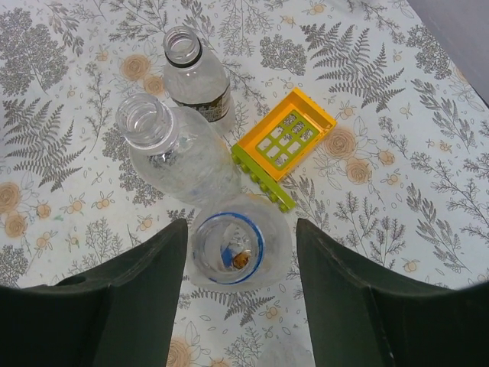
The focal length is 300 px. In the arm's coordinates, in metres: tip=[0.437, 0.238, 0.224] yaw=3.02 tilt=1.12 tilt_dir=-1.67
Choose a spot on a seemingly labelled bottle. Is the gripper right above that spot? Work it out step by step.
Seemingly labelled bottle: pixel (195, 79)
Spot straight below the gripper: (253, 246)
Error right in the image ≈ -0.045 m
Error up in the image ≈ 0.134 m
Image right, in the arm's axes = (cos(yaw), sin(yaw)) = (cos(3.02), sin(3.02)) = (-0.993, 0.121)
Image up, in the arm's axes = (-sin(yaw), cos(yaw)) = (-0.121, -0.993)
Move = error right × image right + error up × image up = -0.045 × (-0.993, 0.121) + 0.134 × (-0.121, -0.993) = (0.028, -0.139) m
Target = tip + move = (0.437, 0.238) + (0.028, -0.139) = (0.465, 0.099) m
Distance to move = √(0.028² + (-0.139)²) = 0.142 m
Lined up (within 0.02 m)? 0.142 ≥ 0.02, so no
